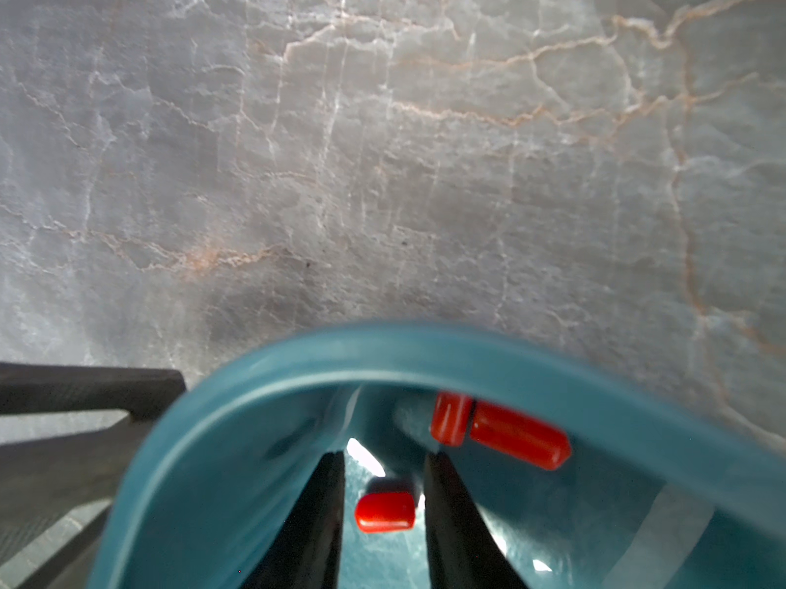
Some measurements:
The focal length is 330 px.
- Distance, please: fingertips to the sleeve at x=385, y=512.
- The sleeve at x=385, y=512 is 17 millimeters away.
